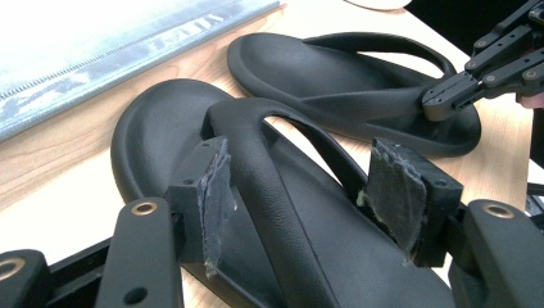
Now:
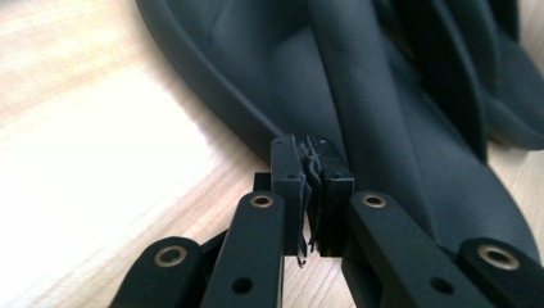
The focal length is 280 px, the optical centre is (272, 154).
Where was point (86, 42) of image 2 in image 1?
[78, 220]
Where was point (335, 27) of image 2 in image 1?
[254, 199]
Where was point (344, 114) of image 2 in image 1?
[271, 260]
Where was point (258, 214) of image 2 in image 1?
on the gripper
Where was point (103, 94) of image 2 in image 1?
hidden
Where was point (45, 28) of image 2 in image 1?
[48, 217]
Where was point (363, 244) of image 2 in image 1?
on the gripper
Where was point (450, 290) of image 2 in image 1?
on the gripper
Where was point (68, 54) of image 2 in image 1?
[64, 234]
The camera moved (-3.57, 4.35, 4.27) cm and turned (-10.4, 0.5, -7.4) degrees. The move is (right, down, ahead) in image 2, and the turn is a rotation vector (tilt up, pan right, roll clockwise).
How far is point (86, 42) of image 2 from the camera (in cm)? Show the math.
In image 1: (78, 220)
Lens distortion: small
Without the rotation = (78, 220) rotated by (10.4, -0.5, 7.4) degrees = (74, 143)
Parallax in y = 143 - 42 = 101 px
Pixels from centre = 143 - 154 = -11 px
Depth = (focal length × move down - pixels from centre × move ahead) / parallax = (280 × 4.35 - (-11) × 4.27) / 101 = (1218 - (-46.97)) / 101 = 1264.97 / 101 = 12.5 cm
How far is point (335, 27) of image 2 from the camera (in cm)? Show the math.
In image 1: (254, 199)
Lens distortion: small
Without the rotation = (254, 199) rotated by (10.4, -0.5, 7.4) degrees = (249, 145)
Parallax in y = 145 - 27 = 118 px
Pixels from centre = 145 - 154 = -9 px
Depth = (focal length × move down - pixels from centre × move ahead) / parallax = (280 × 4.35 - (-9) × 4.27) / 118 = (1218 - (-38.43)) / 118 = 1256.43 / 118 = 10.6 cm
